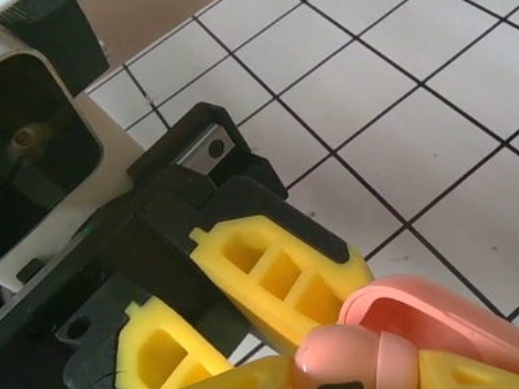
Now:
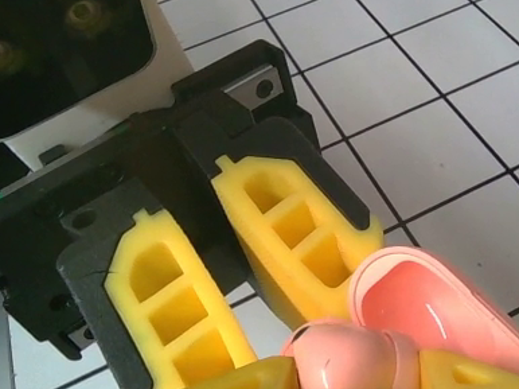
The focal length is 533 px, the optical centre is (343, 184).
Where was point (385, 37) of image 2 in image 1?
[351, 39]
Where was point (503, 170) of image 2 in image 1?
[498, 144]
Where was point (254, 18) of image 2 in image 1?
[221, 55]
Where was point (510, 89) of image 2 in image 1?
[487, 59]
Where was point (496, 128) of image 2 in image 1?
[482, 103]
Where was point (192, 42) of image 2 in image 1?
[167, 94]
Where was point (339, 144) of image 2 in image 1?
[328, 160]
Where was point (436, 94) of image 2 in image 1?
[414, 84]
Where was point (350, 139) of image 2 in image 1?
[337, 151]
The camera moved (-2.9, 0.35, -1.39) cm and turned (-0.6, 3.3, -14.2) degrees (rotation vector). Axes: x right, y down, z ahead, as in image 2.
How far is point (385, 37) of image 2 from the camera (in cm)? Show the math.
In image 1: (351, 39)
Lens distortion: small
Corrected for the turn = (351, 39) rotated by (0.6, -3.3, 14.2) degrees = (357, 36)
Shift in x = 357 − 385 = -28 px
Pixels from centre = 357 − 343 = 14 px
Depth = (focal length × move right − pixels from centre × move ahead) ÷ shift = (533 × (-2.9) − 14 × (-1.39)) ÷ (-28) = (-1545.7 − (-19.46)) ÷ (-28) = -1526.24 ÷ (-28) = 54.5 cm
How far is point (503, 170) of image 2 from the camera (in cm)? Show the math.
In image 1: (498, 144)
Lens distortion: small
Corrected for the turn = (498, 144) rotated by (0.6, -3.3, 14.2) degrees = (471, 174)
Shift in x = 471 − 503 = -32 px
Pixels from centre = 471 − 343 = 128 px
Depth = (focal length × move right − pixels from centre × move ahead) ÷ shift = (533 × (-2.9) − 128 × (-1.39)) ÷ (-32) = (-1545.7 − (-177.92)) ÷ (-32) = -1367.78 ÷ (-32) = 42.7 cm
